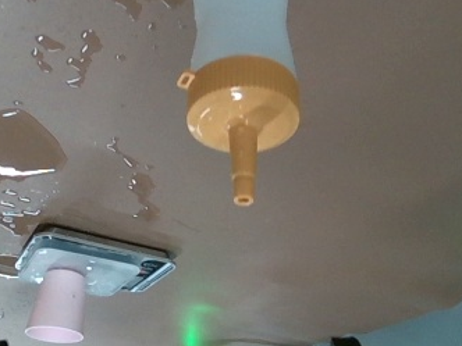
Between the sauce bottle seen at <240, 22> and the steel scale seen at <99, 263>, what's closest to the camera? sauce bottle
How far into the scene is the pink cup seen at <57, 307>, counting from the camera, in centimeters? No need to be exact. 70
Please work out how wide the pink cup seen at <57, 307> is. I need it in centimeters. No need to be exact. 6
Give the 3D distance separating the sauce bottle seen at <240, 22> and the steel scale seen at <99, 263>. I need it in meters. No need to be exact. 0.55
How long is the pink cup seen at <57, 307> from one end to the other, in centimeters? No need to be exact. 10
